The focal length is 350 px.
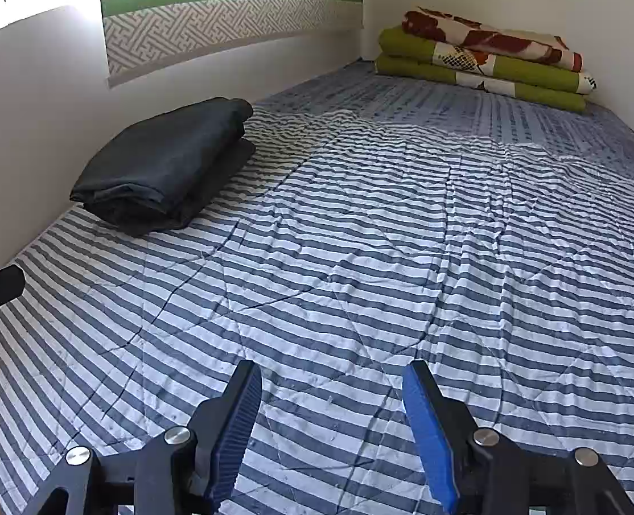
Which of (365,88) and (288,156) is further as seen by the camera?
(365,88)

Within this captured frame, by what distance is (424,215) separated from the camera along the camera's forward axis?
43.2 centimetres

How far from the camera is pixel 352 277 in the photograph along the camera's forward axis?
1.150 ft

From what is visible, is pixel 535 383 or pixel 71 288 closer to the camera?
pixel 535 383

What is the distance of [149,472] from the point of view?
6.4 centimetres

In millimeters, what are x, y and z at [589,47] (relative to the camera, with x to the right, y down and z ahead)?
(1203, -979, 1020)

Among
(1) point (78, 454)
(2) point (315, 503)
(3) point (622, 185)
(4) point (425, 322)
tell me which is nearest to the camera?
(1) point (78, 454)

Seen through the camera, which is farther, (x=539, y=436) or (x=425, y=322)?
(x=425, y=322)

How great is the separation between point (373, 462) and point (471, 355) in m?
0.12

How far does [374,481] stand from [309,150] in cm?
54.0

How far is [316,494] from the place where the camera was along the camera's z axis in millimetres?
188

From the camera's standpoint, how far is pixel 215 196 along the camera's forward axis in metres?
0.51

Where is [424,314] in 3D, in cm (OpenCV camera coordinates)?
(9.6, 5.1, 30.5)

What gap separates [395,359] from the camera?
27.1 centimetres

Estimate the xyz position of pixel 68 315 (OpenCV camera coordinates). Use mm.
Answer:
(-291, 63, 336)

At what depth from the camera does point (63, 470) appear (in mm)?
58

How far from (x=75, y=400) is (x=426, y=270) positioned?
14.30 inches

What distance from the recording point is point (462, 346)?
0.894ft

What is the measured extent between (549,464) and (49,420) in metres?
0.36

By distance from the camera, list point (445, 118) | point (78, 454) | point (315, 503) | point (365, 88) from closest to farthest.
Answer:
point (78, 454)
point (315, 503)
point (445, 118)
point (365, 88)

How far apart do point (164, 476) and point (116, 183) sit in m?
0.48

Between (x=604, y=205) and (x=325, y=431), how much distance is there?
54.5 centimetres

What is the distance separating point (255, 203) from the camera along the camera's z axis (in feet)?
1.59
